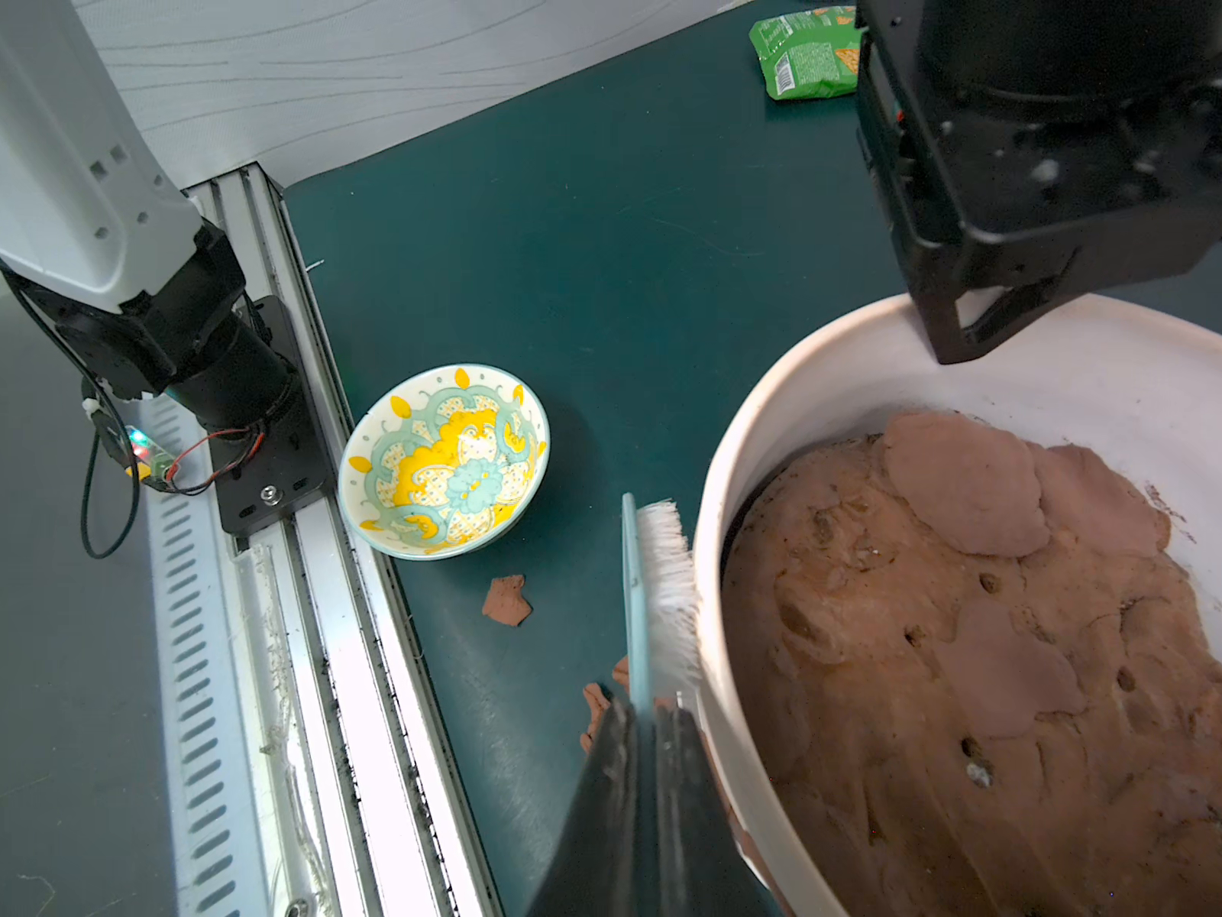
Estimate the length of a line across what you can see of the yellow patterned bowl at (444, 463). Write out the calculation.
Physical size ≈ 12.7 cm
Edges: (367, 540), (523, 385)
Apparent size = √((523 - 367)² + (540 - 385)²) = 220 px
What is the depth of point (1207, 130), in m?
0.106
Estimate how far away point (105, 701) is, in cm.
30.6
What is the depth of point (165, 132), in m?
0.506
